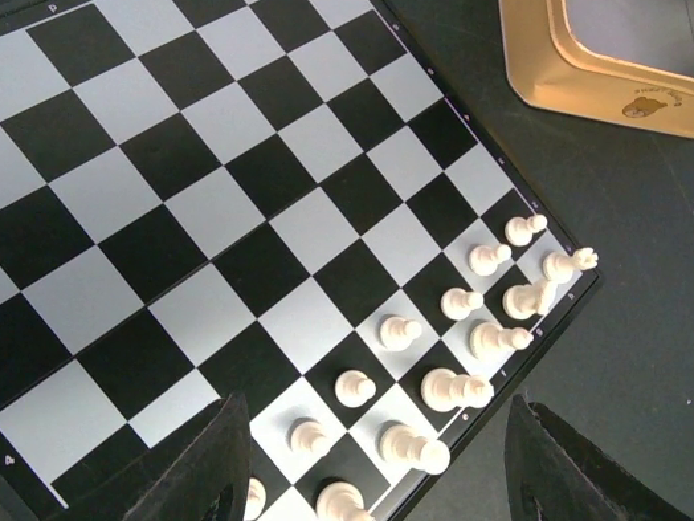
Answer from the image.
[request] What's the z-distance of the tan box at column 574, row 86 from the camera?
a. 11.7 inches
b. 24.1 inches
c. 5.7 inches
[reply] a
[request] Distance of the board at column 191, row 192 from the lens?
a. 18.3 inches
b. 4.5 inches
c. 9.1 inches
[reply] c
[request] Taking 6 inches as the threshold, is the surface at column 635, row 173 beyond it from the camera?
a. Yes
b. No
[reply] a
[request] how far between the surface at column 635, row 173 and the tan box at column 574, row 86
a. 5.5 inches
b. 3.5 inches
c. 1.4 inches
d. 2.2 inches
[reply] b
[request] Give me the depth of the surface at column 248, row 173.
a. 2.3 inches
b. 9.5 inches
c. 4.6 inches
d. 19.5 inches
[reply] b
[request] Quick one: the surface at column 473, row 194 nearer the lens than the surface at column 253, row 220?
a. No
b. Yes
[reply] a
